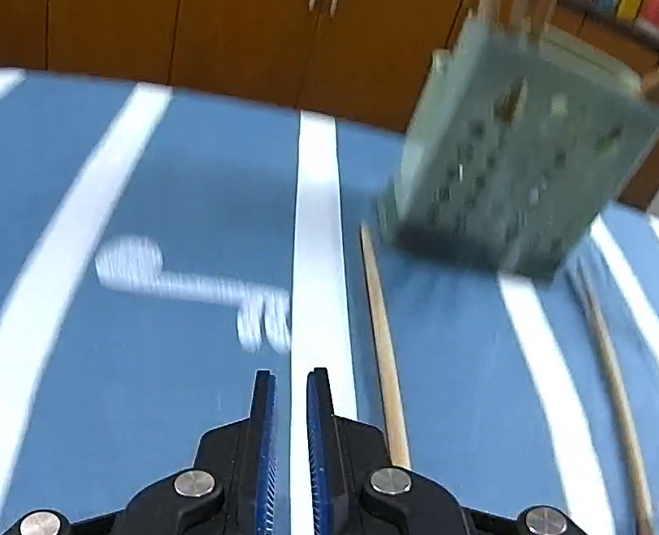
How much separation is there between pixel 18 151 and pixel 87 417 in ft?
0.639

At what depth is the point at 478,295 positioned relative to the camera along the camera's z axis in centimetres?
29.1

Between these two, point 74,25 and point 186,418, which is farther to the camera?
point 74,25

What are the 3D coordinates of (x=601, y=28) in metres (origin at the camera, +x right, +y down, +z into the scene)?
(0.883, -0.751, 1.298)

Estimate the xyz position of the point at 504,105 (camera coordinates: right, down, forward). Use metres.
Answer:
(0.088, -0.080, 0.229)

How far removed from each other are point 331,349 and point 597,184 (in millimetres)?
183

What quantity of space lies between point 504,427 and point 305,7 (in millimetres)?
1268

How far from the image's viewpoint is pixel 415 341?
0.250 metres

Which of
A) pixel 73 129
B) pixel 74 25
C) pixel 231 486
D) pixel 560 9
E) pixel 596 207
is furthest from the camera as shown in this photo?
pixel 560 9

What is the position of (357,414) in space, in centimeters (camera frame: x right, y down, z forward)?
(1.2, 6.3, 20.8)

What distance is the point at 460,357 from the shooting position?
0.821 ft

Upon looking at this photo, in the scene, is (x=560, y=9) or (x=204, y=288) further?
(x=560, y=9)

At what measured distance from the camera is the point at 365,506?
0.074 metres

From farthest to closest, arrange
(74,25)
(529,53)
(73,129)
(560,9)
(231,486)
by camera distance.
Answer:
1. (560,9)
2. (74,25)
3. (73,129)
4. (529,53)
5. (231,486)

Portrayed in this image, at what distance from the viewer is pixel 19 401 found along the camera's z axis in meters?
0.163

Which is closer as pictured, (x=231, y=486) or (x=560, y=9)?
(x=231, y=486)

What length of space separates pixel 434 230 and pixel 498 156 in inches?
2.34

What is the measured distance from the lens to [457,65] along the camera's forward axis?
0.227 m

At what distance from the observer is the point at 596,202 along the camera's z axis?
0.900ft

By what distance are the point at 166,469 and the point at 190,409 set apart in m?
0.028

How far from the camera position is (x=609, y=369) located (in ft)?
0.891

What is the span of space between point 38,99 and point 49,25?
112.8 centimetres

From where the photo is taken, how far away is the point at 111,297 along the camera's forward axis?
215mm
